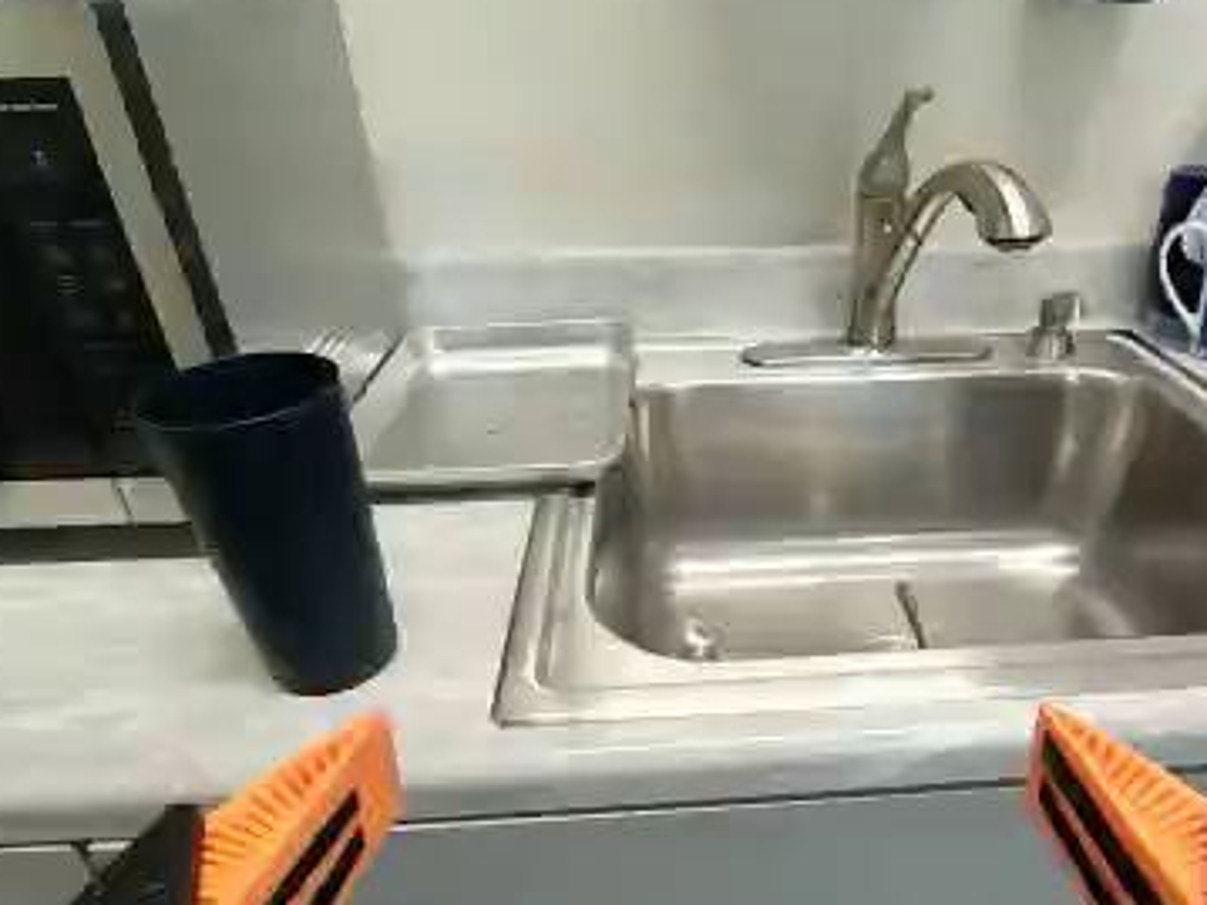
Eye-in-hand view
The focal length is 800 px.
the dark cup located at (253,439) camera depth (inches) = 14
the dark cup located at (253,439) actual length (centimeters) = 18
